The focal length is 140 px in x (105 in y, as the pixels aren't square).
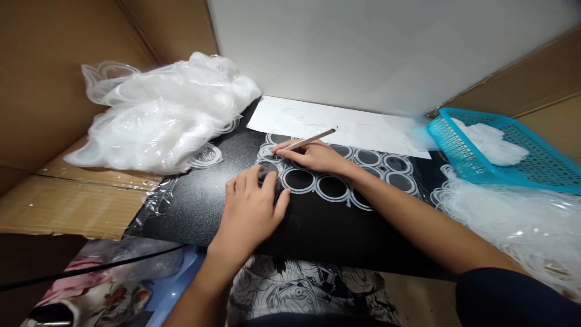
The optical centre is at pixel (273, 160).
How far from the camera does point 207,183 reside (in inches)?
10.73

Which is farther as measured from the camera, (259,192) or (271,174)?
(271,174)

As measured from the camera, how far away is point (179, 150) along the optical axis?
0.836 ft

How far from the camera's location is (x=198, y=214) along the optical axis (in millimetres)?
243

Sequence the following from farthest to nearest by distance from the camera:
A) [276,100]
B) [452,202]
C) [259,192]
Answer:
[276,100] → [452,202] → [259,192]

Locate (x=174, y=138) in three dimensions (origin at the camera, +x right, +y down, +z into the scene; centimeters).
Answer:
(-17.7, -5.3, 25.3)

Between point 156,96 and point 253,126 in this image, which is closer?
point 156,96

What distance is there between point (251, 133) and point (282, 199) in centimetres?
21.9

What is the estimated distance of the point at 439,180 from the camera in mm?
329

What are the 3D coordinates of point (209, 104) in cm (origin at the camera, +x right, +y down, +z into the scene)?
(-13.2, -15.4, 29.4)

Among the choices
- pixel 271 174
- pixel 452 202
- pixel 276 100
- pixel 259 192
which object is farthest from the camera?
pixel 276 100

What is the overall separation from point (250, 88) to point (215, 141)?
216 millimetres

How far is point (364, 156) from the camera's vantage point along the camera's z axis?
0.338m

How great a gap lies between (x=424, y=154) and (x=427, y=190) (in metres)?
0.128

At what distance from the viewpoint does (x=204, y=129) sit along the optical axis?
28.8 centimetres

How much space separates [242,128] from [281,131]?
0.098 m

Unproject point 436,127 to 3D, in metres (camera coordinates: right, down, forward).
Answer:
(0.440, -0.118, 0.382)

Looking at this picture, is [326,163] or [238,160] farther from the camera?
[238,160]

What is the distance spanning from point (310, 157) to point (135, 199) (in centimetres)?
31.6

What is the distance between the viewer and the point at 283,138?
35.0 centimetres

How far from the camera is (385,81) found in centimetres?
40.6

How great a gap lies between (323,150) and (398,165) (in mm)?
232

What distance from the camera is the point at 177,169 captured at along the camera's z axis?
26.4 centimetres
